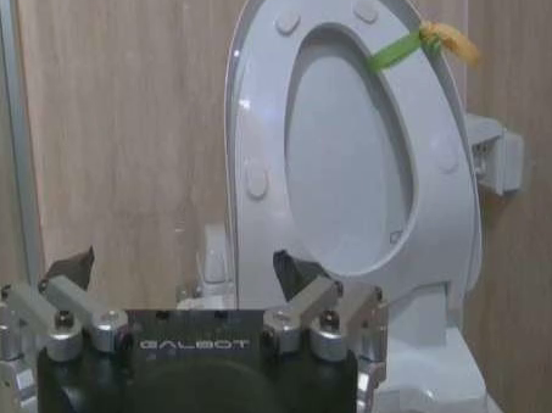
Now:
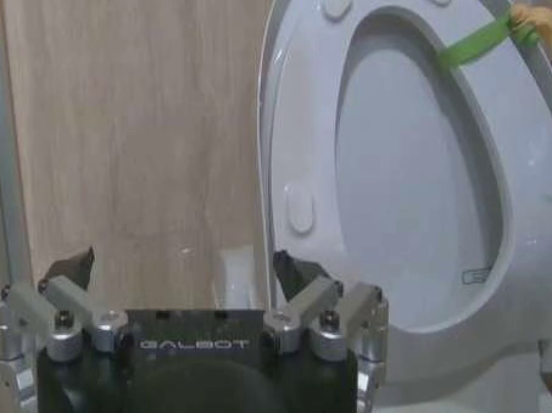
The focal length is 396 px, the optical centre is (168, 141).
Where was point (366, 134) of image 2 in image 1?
[313, 123]
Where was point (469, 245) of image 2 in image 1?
[394, 211]
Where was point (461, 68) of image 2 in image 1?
[383, 71]
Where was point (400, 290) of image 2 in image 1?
[340, 247]
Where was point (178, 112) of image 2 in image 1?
[168, 109]
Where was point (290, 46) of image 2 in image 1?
[251, 54]
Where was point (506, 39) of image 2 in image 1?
[418, 48]
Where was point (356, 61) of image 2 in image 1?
[306, 66]
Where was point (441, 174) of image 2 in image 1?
[373, 155]
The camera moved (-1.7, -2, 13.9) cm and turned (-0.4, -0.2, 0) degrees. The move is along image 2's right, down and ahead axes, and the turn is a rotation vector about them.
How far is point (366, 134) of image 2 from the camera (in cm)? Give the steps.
Match in image 1: (313, 123)
Lens distortion: small
Corrected for the turn = (313, 123) rotated by (0.4, 0.2, 0) degrees = (315, 120)
Shift in x = 315 − 366 = -51 px
Pixels from centre = 315 − 168 = 147 px
Depth = (focal length × move right − pixels from centre × move ahead) ÷ shift = (396 × (-1.7) − 147 × 13.9) ÷ (-51) = (-673.2 − 2043.3) ÷ (-51) = -2716.5 ÷ (-51) = 53.3 cm
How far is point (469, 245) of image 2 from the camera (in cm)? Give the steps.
Match in image 1: (394, 211)
Lens distortion: small, but non-square pixels can throw off triangulation
Depth ≈ 51.7 cm
